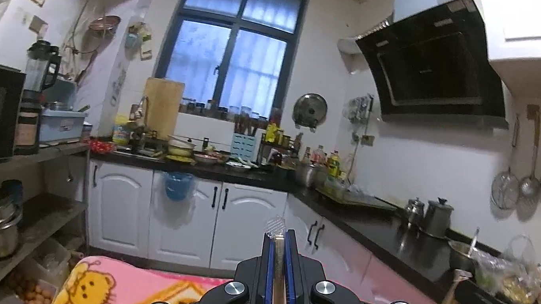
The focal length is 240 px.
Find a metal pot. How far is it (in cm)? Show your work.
Position in the image: (309, 175)
Edge pixels: (295, 175), (326, 175)
Size in the image = 326 - 295 = 31 px
Actual size ~ 20.1 cm
Distance from the camera = focal length * actual size / size in the image = 240 * 20.1 / 31 = 155.6 cm
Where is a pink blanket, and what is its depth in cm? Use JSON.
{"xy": [104, 293], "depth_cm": 41.7}
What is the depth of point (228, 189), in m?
1.396
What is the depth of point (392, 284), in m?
0.627
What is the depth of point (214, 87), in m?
1.881
